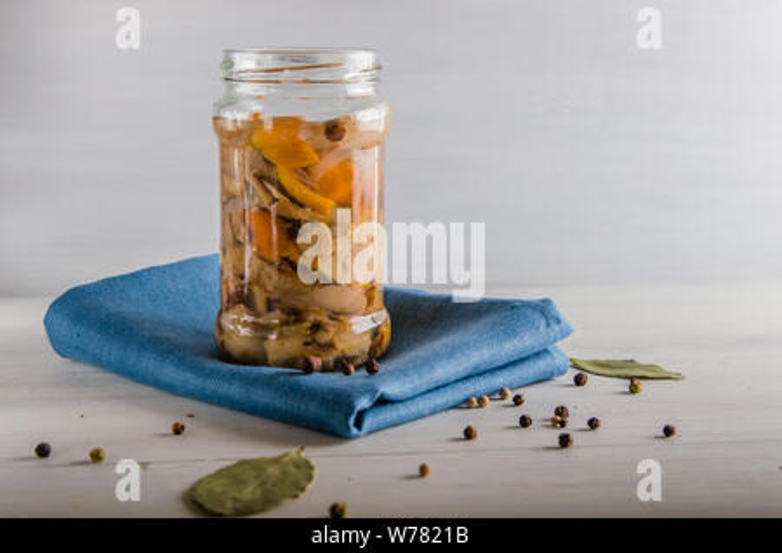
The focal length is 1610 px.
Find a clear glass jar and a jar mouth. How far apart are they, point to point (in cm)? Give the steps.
Clear glass jar: at (287, 188), depth ≈ 66.5 cm
Jar mouth: at (299, 65), depth ≈ 67.2 cm
Difference in the image plane ≈ 5.2 cm
Depth difference = 67.2 - 66.5 = 0.7 cm
Straight-line distance = √(difference in the image plane² + depth difference²) = √(5.2² + 0.7²) = 5.2 cm
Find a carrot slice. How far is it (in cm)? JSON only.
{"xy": [284, 143], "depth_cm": 66.2}
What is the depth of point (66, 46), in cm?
87.9
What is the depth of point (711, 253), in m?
0.959
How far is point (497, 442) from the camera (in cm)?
62.9
